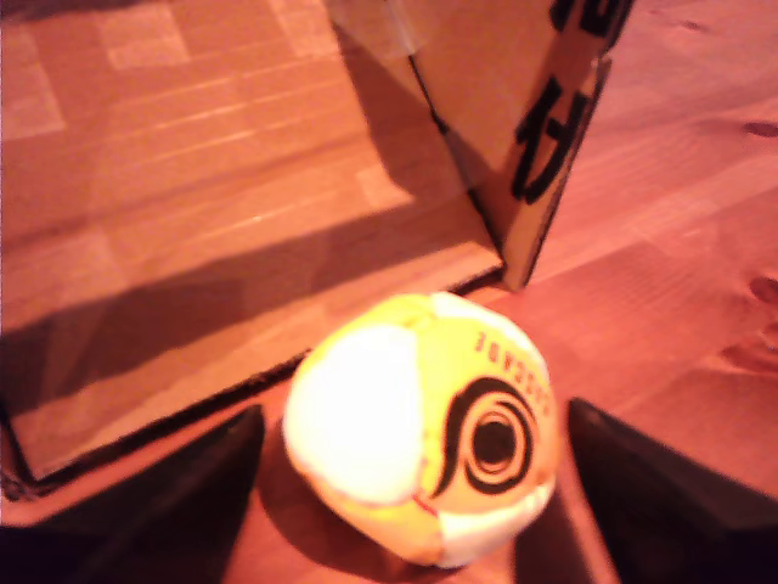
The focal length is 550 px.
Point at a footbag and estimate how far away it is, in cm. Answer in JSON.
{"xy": [422, 427], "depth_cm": 10.5}
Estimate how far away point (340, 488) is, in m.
0.104
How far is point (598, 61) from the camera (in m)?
0.125
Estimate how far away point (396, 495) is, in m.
0.103
